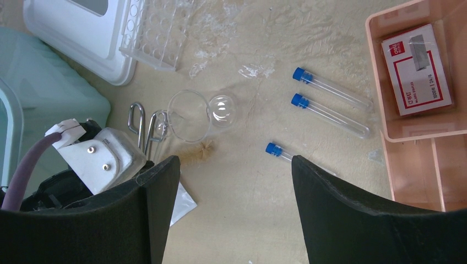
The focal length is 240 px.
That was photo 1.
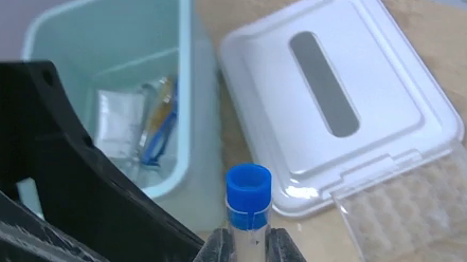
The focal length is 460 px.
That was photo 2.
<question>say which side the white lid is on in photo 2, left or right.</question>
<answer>right</answer>
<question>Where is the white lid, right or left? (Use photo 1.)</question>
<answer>left</answer>
